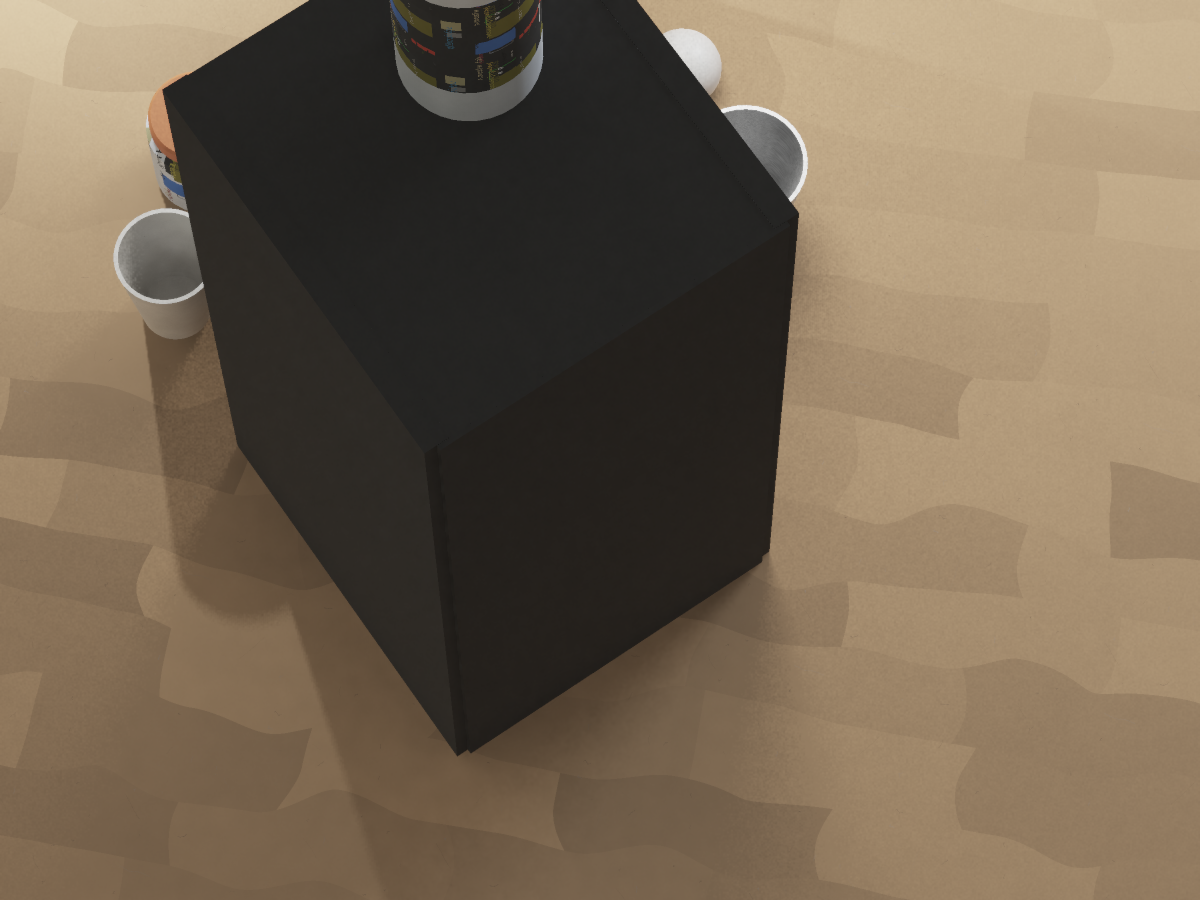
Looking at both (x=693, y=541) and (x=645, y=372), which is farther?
(x=693, y=541)

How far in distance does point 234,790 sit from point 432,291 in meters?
0.640

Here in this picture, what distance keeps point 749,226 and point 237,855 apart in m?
0.728

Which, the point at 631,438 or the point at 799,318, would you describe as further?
the point at 799,318

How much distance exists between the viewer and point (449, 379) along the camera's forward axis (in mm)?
2834

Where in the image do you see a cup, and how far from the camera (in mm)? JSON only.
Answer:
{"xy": [163, 272], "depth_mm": 3502}

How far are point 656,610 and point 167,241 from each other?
17.38 inches

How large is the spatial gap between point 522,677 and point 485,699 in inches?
1.20

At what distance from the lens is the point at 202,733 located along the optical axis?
11.140 feet

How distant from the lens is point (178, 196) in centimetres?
350.7

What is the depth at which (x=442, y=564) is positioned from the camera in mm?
3011

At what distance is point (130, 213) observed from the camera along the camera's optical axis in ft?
11.587

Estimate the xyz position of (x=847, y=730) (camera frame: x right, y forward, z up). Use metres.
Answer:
(0.172, 3.394, -0.195)

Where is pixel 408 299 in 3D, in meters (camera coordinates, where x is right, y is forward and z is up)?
(-0.112, 2.852, 0.088)

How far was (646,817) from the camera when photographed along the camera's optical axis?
11.067 ft

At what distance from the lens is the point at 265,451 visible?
336.6 cm

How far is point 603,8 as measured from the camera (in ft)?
9.568

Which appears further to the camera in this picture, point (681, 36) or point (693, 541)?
point (681, 36)
